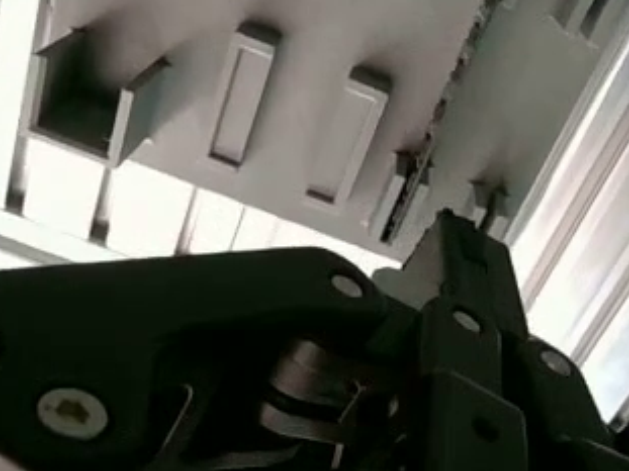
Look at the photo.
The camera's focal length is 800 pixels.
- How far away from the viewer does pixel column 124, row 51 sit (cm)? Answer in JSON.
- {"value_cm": 34.5}
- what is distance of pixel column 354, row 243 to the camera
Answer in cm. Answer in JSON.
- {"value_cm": 36.9}
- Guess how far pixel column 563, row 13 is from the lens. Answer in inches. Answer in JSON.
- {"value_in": 12.0}
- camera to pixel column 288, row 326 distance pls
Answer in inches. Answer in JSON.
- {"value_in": 4.2}
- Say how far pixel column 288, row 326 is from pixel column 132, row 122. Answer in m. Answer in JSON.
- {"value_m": 0.232}
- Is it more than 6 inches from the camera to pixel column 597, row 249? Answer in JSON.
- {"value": true}
